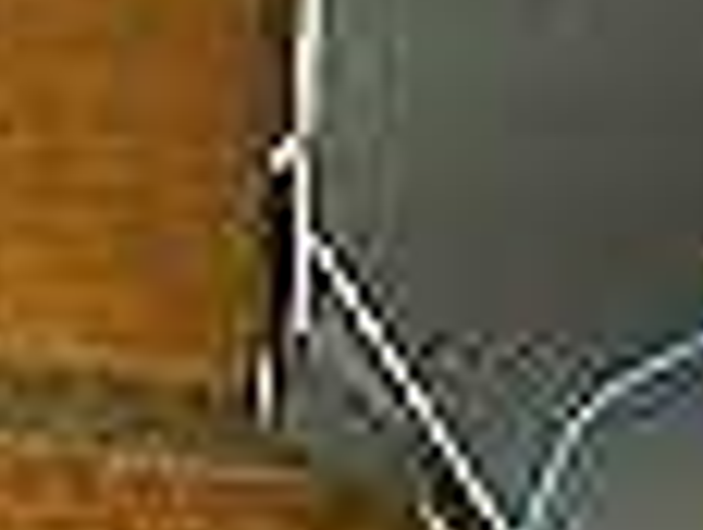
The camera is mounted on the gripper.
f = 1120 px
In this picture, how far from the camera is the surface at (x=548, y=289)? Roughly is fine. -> ~40 cm
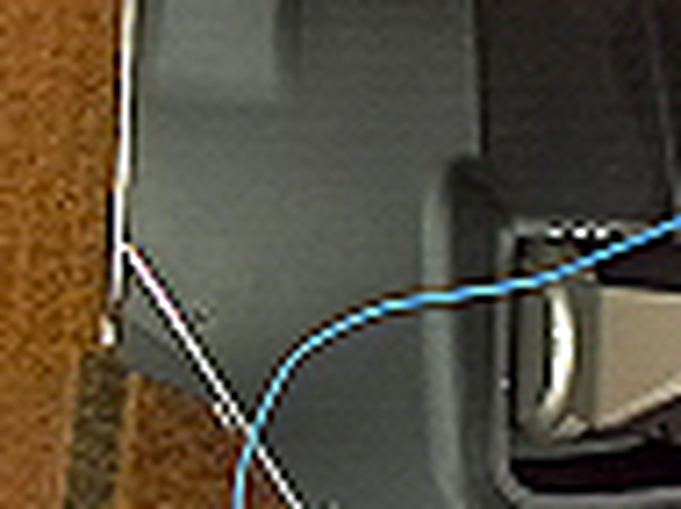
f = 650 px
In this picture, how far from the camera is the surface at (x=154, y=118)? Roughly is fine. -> ~41 cm
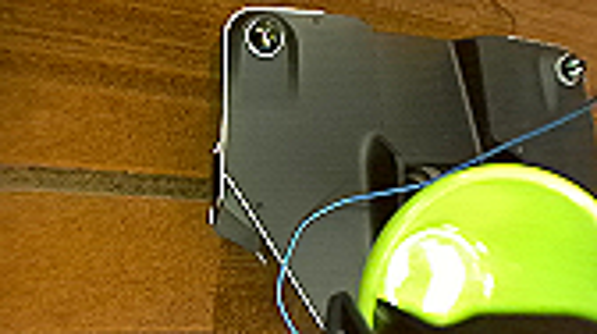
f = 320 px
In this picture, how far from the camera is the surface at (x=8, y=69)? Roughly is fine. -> ~63 cm
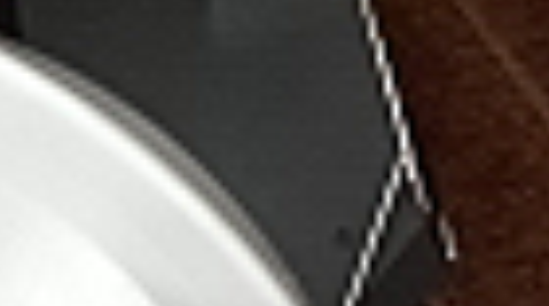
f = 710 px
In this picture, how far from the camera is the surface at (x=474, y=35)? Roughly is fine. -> ~71 cm
